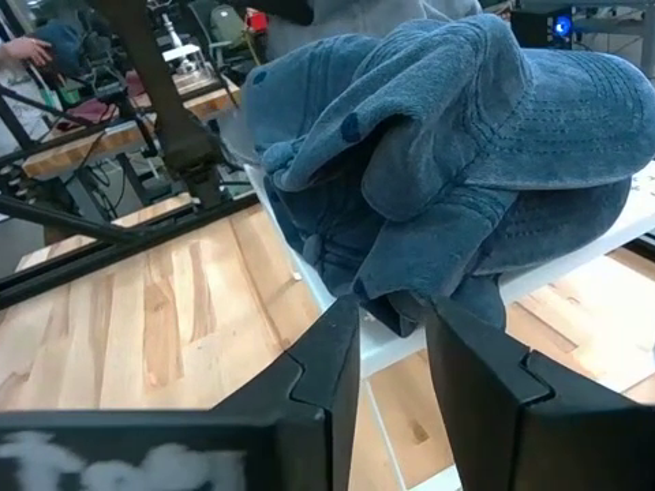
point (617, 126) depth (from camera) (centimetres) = 20
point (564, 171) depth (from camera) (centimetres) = 18
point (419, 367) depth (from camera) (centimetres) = 39
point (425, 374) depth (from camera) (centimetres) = 38
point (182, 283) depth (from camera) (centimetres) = 62
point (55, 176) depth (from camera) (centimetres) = 164
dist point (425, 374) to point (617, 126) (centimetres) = 25
